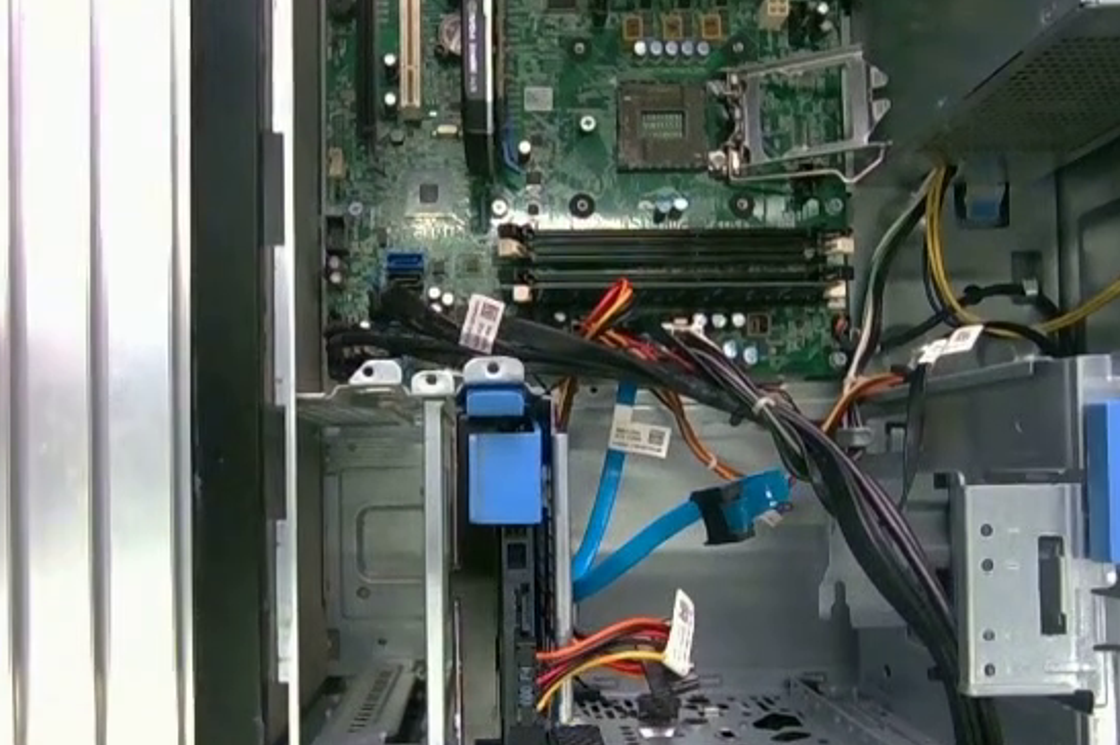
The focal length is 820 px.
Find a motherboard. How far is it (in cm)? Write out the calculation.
Position in the image: (531, 113)
Endpoints: (326, 164), (807, 164)
Span in pixels = 807 - 326 = 481 px
Real span ≈ 22.1 cm
Depth = focal length * real span / span in pixels = 820 * 22.1 / 481 = 37.7 cm
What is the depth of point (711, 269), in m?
0.368
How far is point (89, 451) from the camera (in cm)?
39.2
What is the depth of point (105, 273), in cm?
39.3
